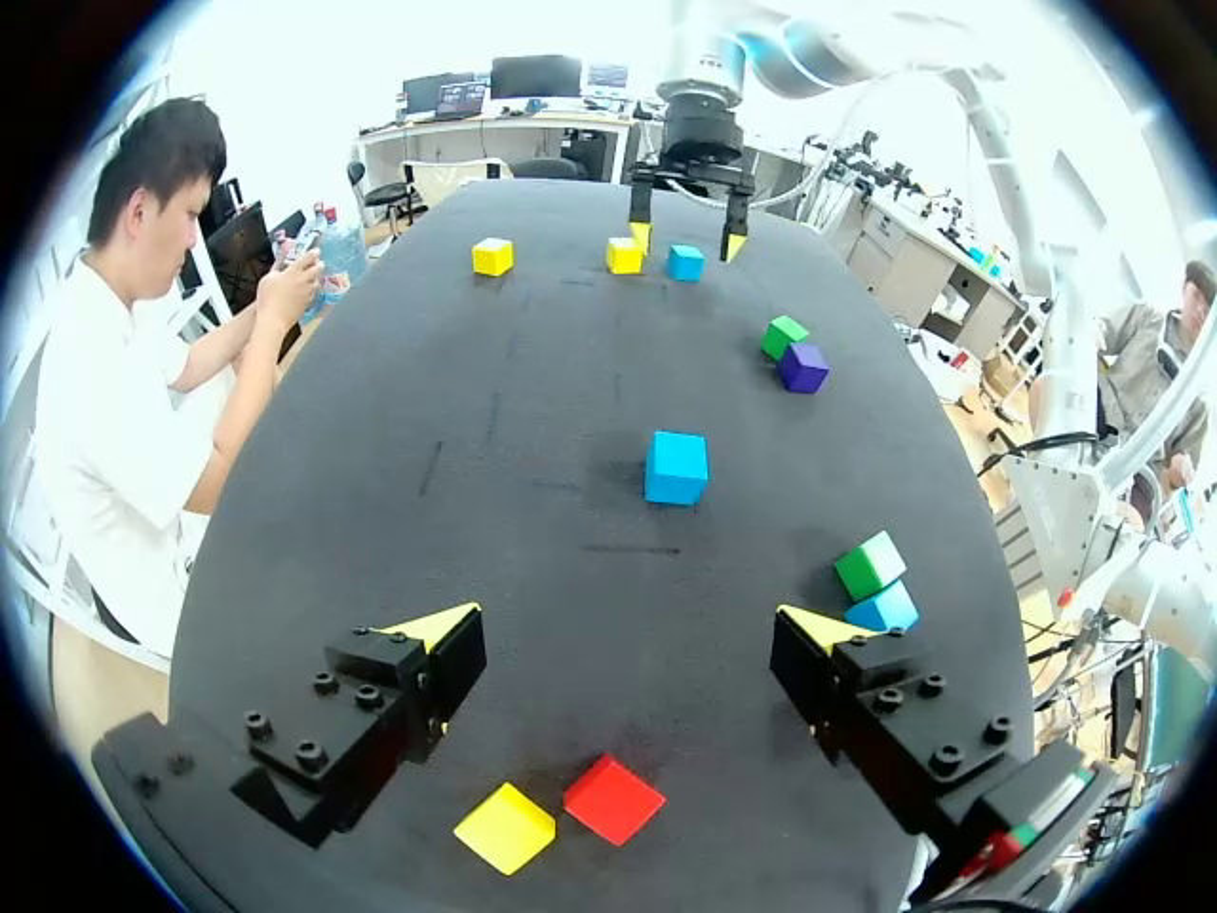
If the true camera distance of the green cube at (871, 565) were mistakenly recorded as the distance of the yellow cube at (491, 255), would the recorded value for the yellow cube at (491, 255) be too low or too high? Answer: too low
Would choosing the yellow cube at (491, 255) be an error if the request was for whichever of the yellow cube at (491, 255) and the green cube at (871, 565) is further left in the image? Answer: no
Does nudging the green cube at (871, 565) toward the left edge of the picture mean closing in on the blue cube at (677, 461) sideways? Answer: yes
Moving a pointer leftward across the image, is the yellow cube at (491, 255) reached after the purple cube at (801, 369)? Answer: yes
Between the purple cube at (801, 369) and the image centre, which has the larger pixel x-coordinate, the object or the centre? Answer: the object
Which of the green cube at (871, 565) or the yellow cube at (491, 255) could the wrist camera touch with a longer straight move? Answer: the yellow cube
